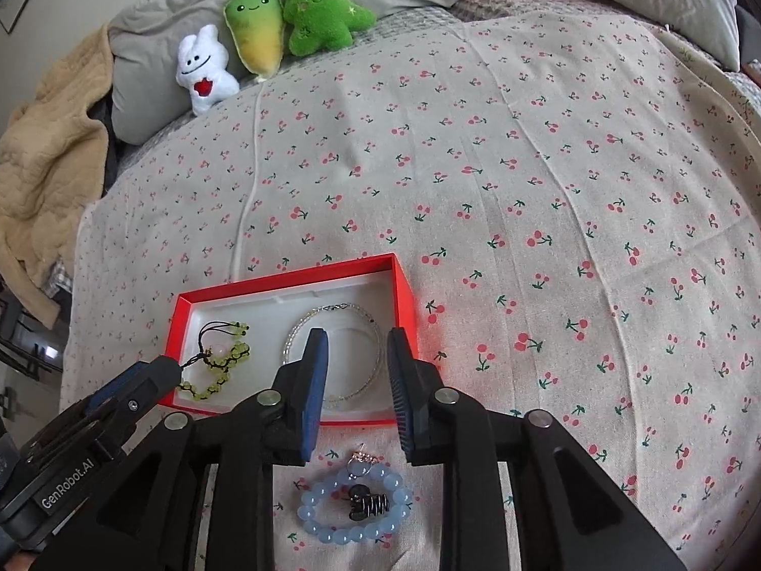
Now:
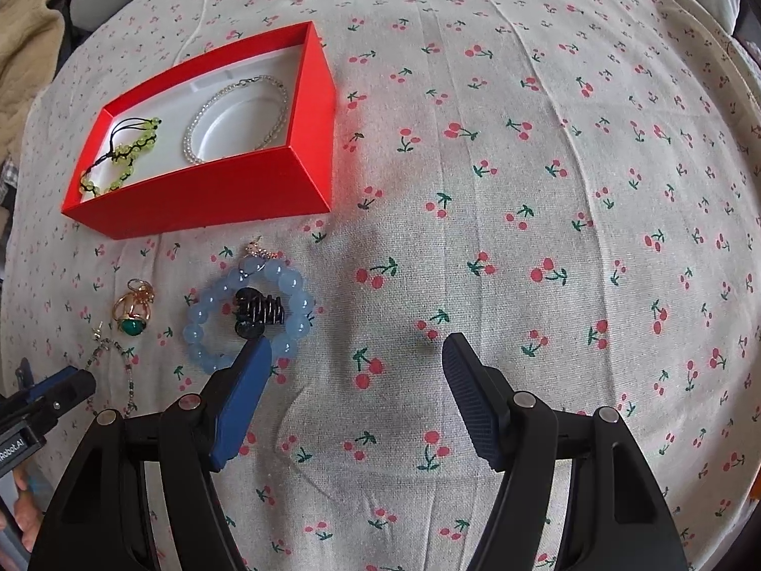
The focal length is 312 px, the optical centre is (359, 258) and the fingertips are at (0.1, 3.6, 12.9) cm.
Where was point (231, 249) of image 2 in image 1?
[337, 452]
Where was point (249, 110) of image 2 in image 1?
[344, 340]
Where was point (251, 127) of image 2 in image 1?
[350, 363]
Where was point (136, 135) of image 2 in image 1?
[226, 340]
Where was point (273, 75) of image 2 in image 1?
[361, 305]
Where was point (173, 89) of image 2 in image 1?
[256, 297]
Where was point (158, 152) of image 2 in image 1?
[255, 366]
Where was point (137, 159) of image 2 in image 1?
[233, 368]
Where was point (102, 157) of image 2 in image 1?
[194, 357]
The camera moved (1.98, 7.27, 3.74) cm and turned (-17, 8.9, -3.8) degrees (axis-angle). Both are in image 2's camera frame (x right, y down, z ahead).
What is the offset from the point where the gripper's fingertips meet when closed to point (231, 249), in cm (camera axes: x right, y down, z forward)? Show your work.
In image 1: (337, 452)
Lens distortion: too large to triangulate
Estimated depth ≈ 16.0 cm
Right of the camera ≈ -7.0 cm
Down from the camera ≈ -0.5 cm
From the fingertips = (right, down, depth) - fingertips = (-7.0, -0.5, 16.0) - (0.1, 3.6, 12.9) = (-7.1, -4.1, 3.1) cm
Is that point where the fingertips would close? no
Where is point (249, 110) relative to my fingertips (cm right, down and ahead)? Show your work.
In image 1: (344, 340)
Lens distortion: too large to triangulate
Estimated depth ≈ 14.7 cm
Right of the camera ≈ -5.9 cm
Down from the camera ≈ -8.0 cm
From the fingertips = (right, down, depth) - fingertips = (-5.9, -8.0, 14.7) - (0.1, 3.6, 12.9) = (-6.0, -11.6, 1.8) cm
Is that point where the fingertips would close? no
